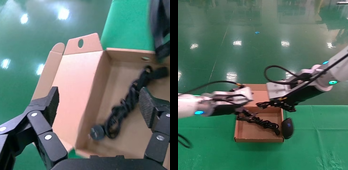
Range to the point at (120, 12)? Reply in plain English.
Close to 428 millimeters.
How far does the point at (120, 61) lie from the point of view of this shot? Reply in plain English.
I'd say 382 millimeters.
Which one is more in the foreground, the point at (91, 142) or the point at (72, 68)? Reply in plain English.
the point at (91, 142)
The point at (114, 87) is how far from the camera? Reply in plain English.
About 374 millimeters.
